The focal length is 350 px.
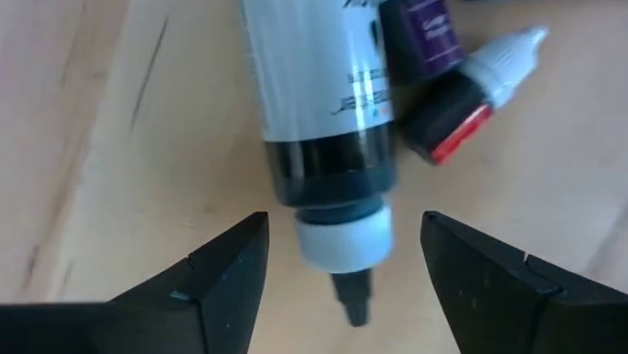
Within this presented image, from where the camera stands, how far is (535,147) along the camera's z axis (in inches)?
4.55

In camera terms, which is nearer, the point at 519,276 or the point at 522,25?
the point at 519,276

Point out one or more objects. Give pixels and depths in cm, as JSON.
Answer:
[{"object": "white label", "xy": [322, 97], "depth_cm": 8.2}]

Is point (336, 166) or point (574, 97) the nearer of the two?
point (336, 166)

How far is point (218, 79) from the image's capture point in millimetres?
110

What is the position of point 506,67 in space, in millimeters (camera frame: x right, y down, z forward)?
(54, -31, 97)

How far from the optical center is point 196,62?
108 mm

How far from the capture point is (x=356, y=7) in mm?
79

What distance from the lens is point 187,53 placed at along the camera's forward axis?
10.8 cm

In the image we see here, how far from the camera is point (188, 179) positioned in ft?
0.382

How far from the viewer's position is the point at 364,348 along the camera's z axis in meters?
0.132

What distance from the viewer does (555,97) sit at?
0.112 m

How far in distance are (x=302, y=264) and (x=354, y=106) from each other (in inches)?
2.52

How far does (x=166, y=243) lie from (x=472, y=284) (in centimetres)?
9.6

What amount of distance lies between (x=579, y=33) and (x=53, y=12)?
0.162m

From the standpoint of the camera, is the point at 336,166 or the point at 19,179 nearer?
the point at 336,166

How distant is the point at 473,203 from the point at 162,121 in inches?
4.21

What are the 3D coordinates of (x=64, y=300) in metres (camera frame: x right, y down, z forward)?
(-0.088, 0.044, 0.125)
